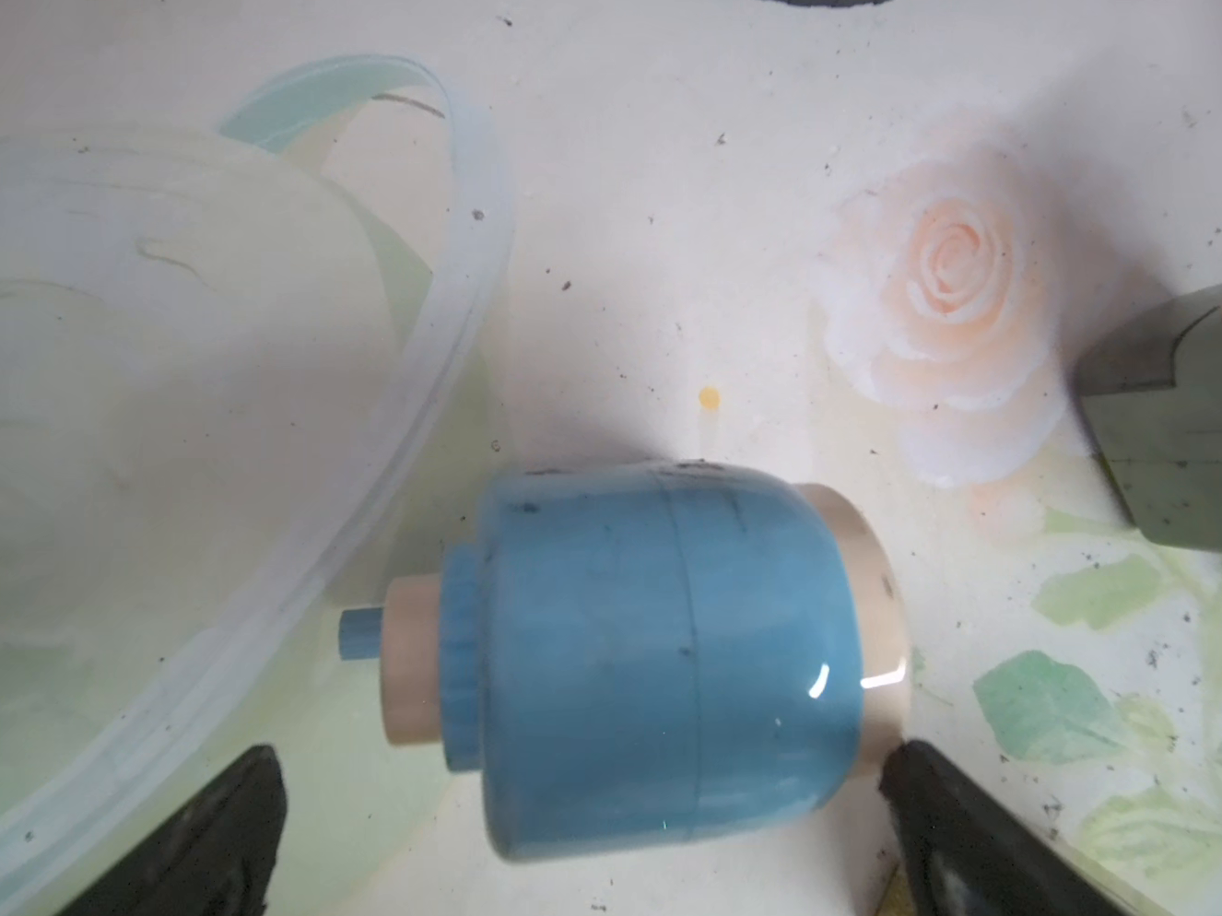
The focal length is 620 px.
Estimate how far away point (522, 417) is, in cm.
16.8
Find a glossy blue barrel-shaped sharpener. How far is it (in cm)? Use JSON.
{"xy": [648, 655], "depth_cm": 8.6}
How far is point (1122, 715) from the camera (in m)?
0.194
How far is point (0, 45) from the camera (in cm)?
15.2
